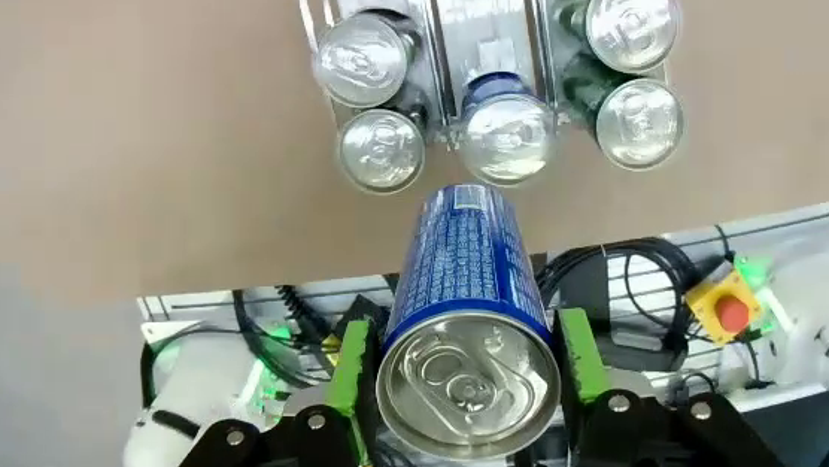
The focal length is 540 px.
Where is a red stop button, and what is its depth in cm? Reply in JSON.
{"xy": [729, 306], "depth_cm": 53.3}
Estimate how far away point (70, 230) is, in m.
0.503
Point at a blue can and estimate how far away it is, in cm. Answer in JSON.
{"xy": [467, 378], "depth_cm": 13.2}
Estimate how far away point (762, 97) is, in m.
0.396
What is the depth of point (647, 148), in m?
0.280
